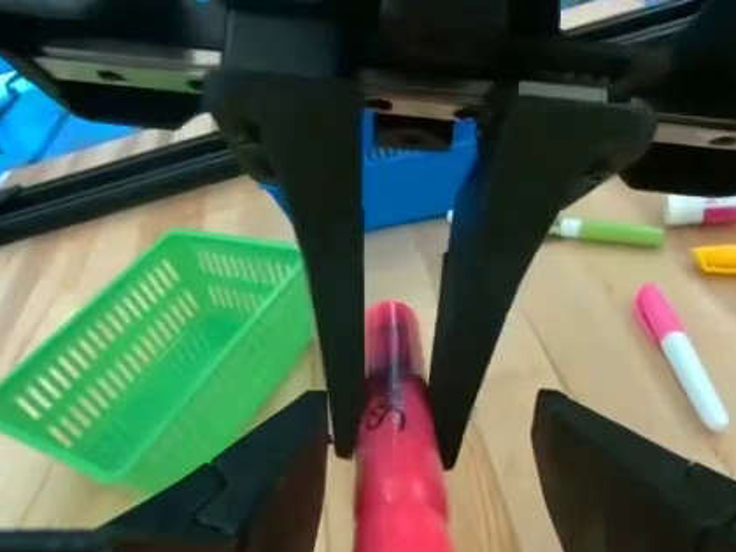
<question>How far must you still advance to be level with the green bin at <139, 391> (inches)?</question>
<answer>8.0 in</answer>
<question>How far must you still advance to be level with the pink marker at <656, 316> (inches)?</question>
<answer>6.4 in</answer>
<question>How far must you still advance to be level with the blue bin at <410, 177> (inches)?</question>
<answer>11.2 in</answer>
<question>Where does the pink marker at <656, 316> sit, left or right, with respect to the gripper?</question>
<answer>right</answer>
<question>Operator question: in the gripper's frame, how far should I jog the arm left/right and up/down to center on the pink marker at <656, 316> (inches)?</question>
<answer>right by 4.8 in / down by 1.4 in</answer>
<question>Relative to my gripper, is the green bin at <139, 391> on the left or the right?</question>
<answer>left</answer>
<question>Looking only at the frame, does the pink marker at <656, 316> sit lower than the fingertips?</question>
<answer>no</answer>
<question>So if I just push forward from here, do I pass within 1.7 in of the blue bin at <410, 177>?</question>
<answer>yes</answer>
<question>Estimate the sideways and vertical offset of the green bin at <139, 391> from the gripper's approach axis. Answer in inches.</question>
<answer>left by 6.1 in / down by 3.9 in</answer>
